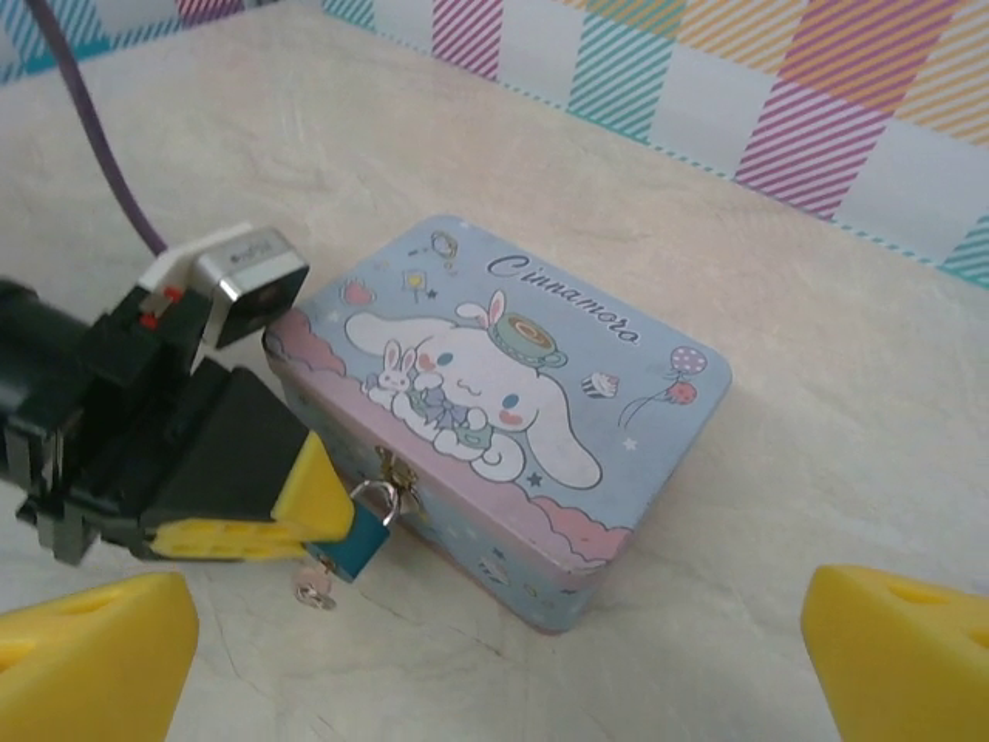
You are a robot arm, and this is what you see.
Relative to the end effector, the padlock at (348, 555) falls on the left.
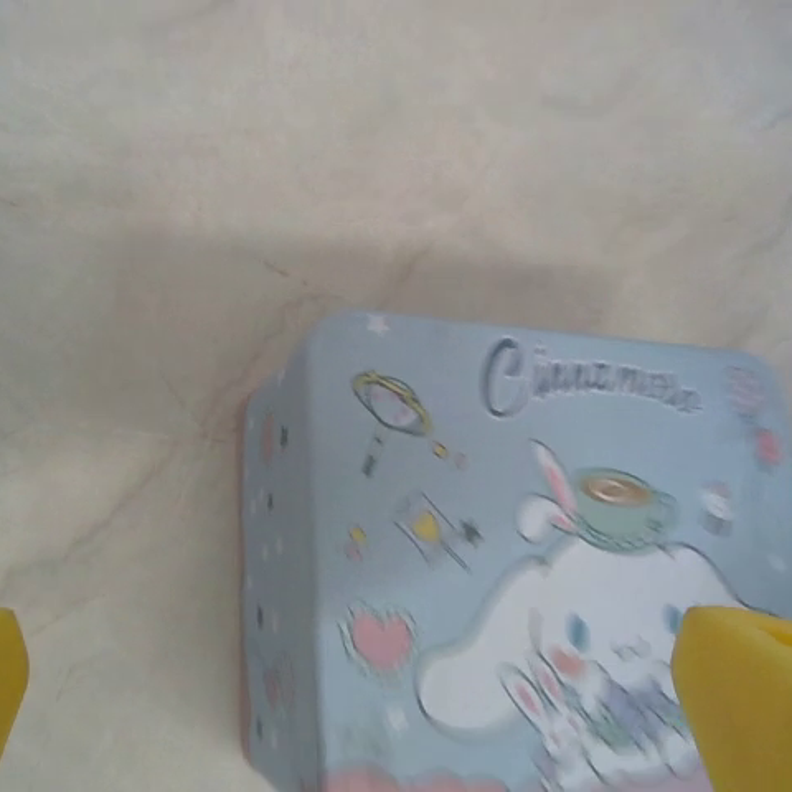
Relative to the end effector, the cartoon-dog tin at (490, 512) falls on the right.
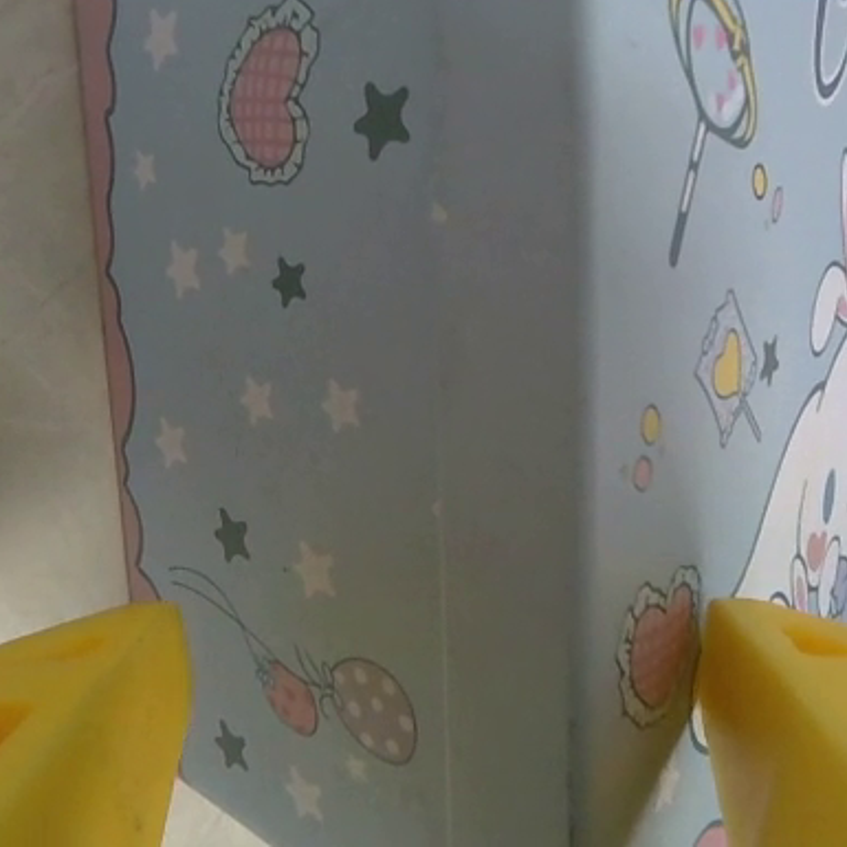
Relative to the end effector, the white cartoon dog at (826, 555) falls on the right.
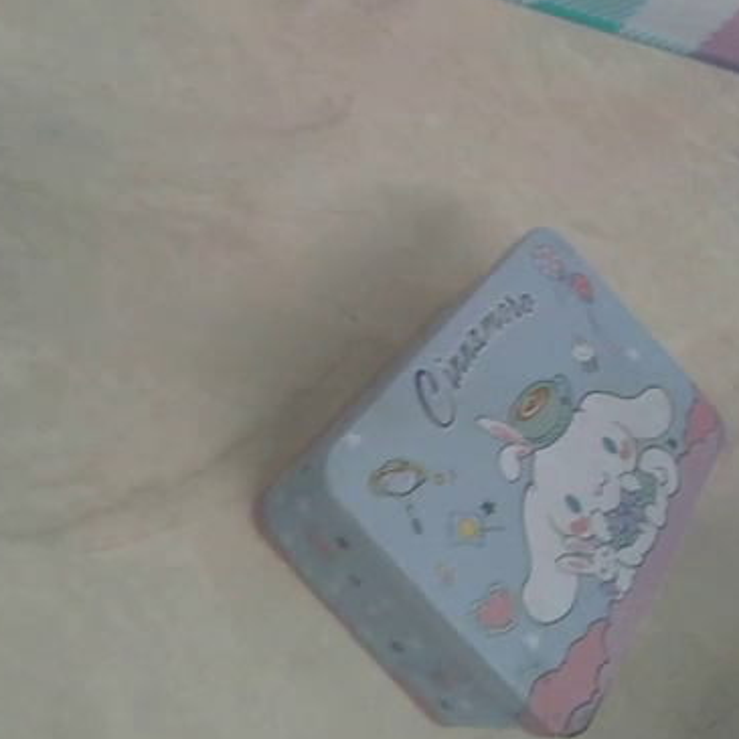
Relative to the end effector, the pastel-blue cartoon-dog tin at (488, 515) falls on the right.
